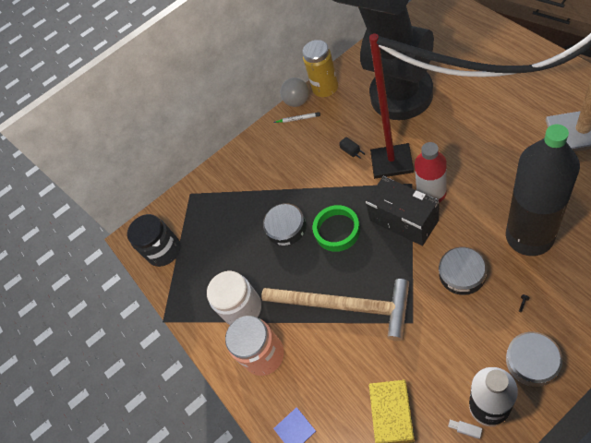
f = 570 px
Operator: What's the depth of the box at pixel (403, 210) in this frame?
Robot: 105.2 centimetres
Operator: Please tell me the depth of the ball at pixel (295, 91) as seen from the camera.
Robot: 128.8 centimetres
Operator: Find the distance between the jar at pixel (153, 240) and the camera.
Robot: 112.7 centimetres
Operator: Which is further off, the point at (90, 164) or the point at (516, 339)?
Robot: The point at (90, 164)
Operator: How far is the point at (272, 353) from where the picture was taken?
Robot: 98.8 centimetres
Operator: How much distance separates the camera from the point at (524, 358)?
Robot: 91.6 centimetres
